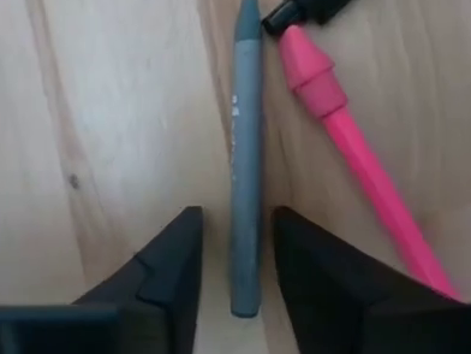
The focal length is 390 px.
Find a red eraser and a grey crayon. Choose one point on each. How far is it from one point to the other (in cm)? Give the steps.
Red eraser: at (309, 64), depth: about 9.0 cm
Grey crayon: at (246, 84), depth: about 9.1 cm
Offset in the image plane: about 1.5 cm
Depth offset = 9.1 - 9.0 = 0.1 cm
Total distance = sqrt(offset in the image plane^2 + depth offset^2) = sqrt(1.5^2 + 0.1^2) = 1.5 cm
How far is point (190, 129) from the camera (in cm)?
9.5
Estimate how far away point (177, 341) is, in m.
0.065
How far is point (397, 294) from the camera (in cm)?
6.0
